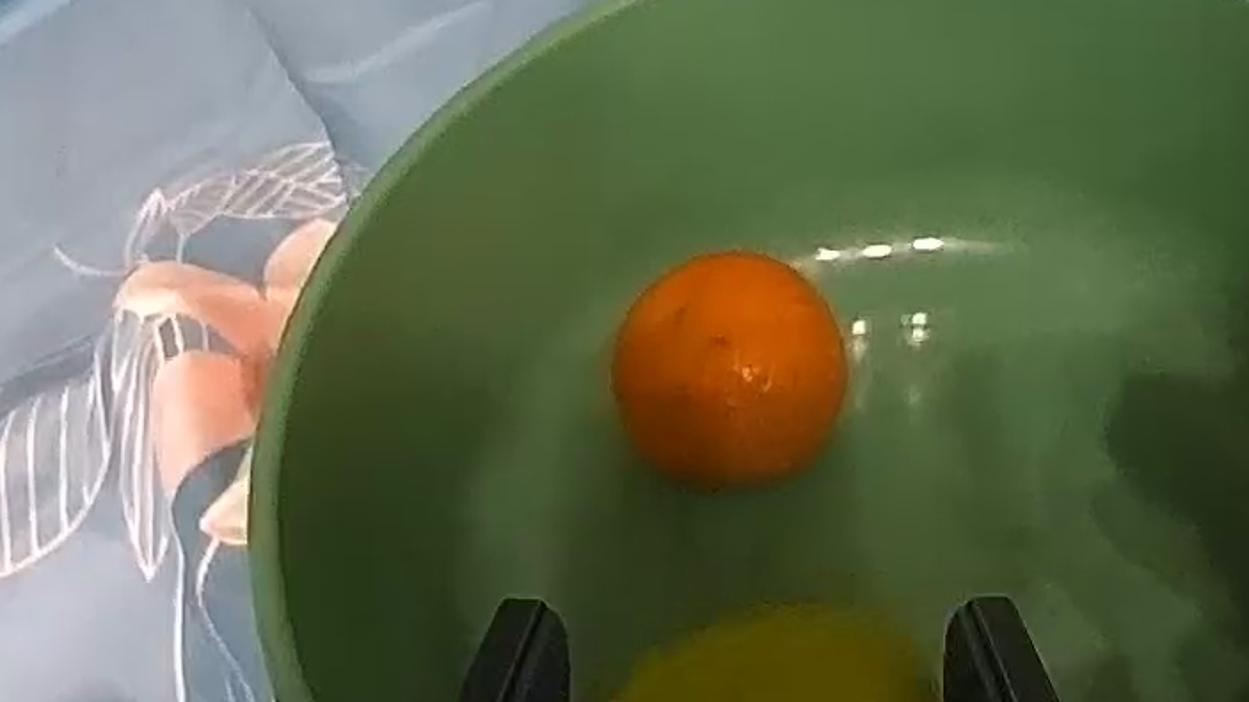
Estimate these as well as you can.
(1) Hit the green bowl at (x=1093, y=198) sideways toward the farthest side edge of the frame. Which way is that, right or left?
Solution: left
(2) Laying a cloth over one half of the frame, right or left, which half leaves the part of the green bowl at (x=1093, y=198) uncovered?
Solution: left
